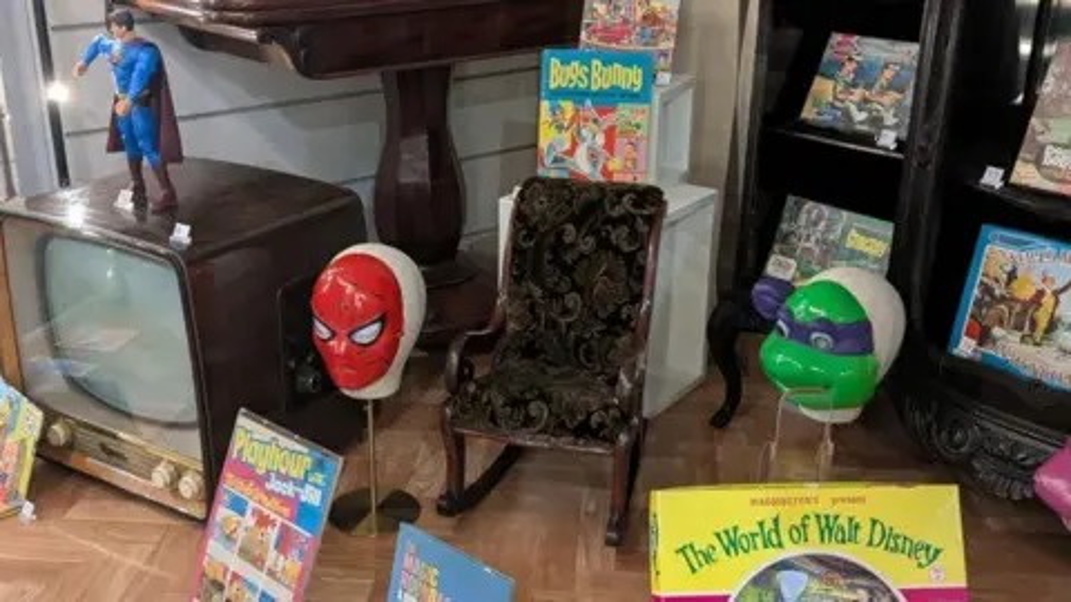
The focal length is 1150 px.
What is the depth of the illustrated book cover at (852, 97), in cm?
286.9
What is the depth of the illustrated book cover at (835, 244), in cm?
298.9
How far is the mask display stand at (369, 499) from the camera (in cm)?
266.0
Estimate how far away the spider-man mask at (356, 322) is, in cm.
238.3
